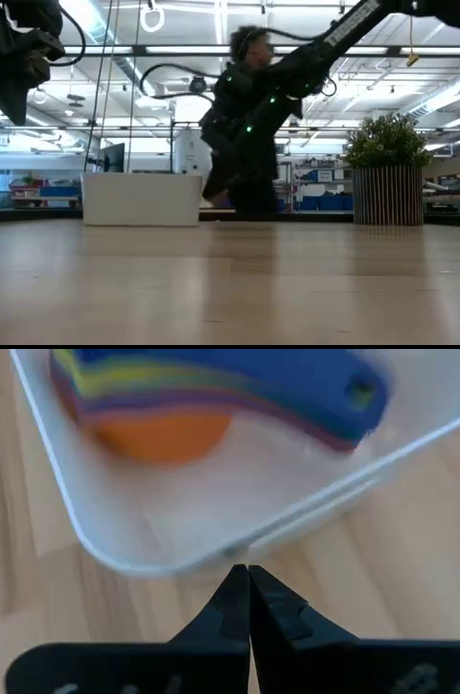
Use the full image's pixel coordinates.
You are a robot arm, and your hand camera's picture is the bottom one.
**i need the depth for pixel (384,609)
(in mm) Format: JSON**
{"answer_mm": 147}

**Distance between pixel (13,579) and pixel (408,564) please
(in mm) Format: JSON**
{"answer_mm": 205}

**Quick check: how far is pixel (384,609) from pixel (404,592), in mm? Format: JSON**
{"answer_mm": 13}

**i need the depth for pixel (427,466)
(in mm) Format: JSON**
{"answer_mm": 170}

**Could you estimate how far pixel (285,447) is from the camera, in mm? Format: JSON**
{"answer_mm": 175}

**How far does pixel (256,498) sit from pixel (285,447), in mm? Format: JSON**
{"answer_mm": 35}

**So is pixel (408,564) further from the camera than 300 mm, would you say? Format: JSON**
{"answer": false}

